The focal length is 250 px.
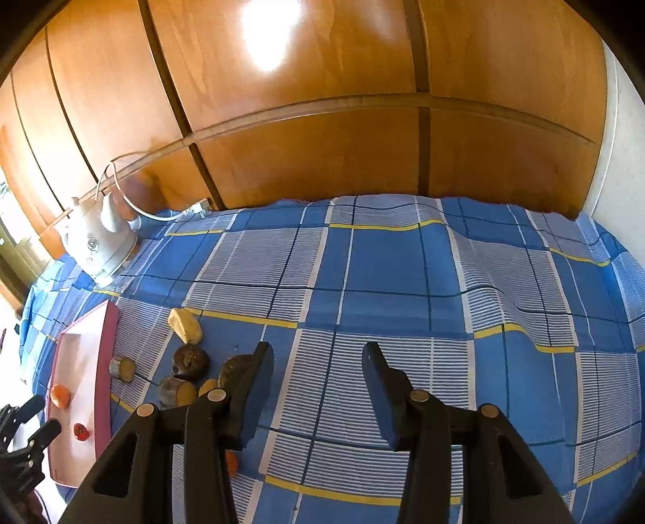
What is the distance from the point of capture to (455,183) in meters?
0.34

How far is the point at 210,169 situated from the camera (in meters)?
0.40

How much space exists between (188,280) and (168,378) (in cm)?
16.7

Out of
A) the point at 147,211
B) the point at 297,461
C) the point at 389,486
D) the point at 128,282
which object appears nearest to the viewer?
the point at 389,486

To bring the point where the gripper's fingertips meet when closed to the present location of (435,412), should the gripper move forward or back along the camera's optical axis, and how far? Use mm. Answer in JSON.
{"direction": "back", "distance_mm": 69}

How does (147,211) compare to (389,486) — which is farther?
(147,211)

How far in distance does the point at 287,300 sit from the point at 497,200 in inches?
15.35

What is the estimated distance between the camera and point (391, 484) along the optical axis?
0.14 metres

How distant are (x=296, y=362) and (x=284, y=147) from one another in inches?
12.44

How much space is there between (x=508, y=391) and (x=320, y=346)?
187mm

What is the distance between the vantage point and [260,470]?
0.16 m

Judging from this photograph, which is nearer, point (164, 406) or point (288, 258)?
point (164, 406)

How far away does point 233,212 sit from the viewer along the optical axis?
42.5cm

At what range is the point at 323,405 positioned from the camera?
196mm

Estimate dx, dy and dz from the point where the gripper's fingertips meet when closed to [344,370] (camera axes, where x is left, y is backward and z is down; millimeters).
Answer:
(-23, -85, 44)

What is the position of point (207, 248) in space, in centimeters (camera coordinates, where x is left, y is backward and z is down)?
(17.8, -37.3, -5.4)

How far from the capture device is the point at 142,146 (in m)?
0.36

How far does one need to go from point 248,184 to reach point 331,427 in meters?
0.40

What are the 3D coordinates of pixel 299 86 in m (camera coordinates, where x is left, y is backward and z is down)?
(0.024, -0.266, -0.273)

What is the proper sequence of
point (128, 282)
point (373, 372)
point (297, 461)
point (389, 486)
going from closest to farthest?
point (373, 372), point (389, 486), point (297, 461), point (128, 282)

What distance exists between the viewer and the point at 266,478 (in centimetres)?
15.7

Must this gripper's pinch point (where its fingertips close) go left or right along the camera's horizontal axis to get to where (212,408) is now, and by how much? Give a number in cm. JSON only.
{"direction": "left", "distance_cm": 3.5}

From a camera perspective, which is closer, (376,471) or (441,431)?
(441,431)

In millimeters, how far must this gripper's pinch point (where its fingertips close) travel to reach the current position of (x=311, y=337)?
114

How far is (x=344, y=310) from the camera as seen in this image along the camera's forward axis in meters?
0.25

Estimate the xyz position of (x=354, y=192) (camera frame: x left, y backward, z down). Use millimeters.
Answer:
(-62, -394, -150)

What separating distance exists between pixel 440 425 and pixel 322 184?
1.302 ft
